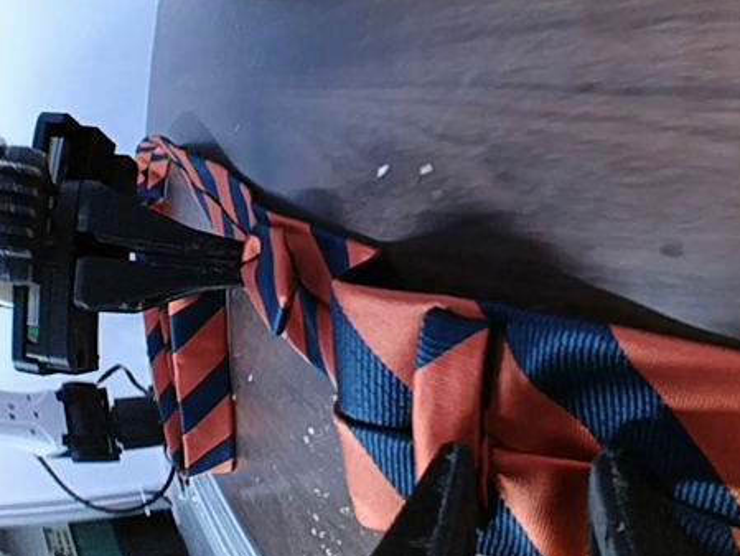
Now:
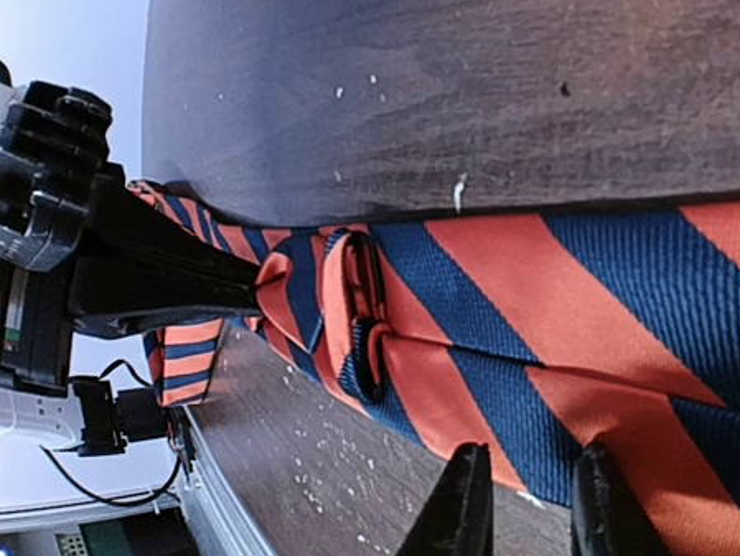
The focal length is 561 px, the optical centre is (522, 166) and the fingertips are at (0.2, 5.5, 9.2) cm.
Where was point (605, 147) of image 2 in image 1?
[715, 321]
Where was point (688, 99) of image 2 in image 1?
out of view
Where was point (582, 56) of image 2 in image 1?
[696, 217]
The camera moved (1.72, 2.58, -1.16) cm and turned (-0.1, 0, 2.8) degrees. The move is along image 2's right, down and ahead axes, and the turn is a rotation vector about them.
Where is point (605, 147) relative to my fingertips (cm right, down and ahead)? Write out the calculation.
In image 1: (715, 321)
Lens distortion: noticeable, but triangulation still works here
Without the rotation = (715, 321) rotated by (0.1, 0, -2.8) degrees = (722, 310)
Shift in y = 310 − 147 = 163 px
Pixels from centre = 310 − 166 = 144 px
Depth = (focal length × move down − pixels from centre × move ahead) / shift = (561 × 2.58 − 144 × (-1.16)) / 163 = (1447.38 − (-167.04)) / 163 = 1614.42 / 163 = 9.9 cm
Right of the camera = (x − centre x) × depth / focal length = (605 − 522) × 9.9 / 561 = 1.5 cm
Down from the camera = (y − centre y) × depth / focal length = (147 − 166) × 9.9 / 561 = -0.3 cm
From the fingertips = (right, down, depth) − fingertips = (1.5, -0.3, 9.9) − (0.2, 5.5, 9.2) = (1.3, -5.8, 0.7) cm
Between the fingers? no
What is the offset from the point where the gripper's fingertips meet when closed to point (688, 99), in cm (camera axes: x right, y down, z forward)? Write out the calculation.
In image 1: out of view, so can't triangulate
Depth ≈ 8.2 cm
Right of the camera = (x − centre x) × depth / focal length = (688 − 522) × 8.2 / 561 = 2.4 cm
Down from the camera = (y − centre y) × depth / focal length = (99 − 166) × 8.2 / 561 = -1.0 cm
From the fingertips = (right, down, depth) − fingertips = (2.4, -1.0, 8.2) − (0.2, 5.5, 9.2) = (2.2, -6.5, -1.0) cm
Between the fingers? no
